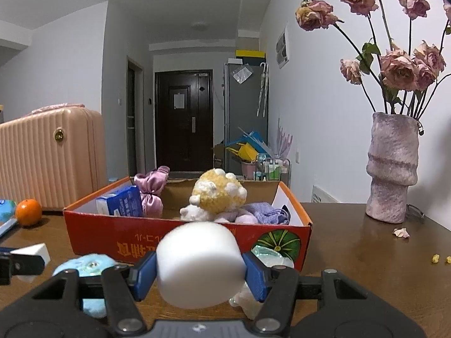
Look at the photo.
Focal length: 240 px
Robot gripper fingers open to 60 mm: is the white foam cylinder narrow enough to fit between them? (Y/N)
Y

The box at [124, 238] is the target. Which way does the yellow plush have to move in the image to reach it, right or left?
left

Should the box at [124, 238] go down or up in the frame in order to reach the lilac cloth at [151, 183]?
up

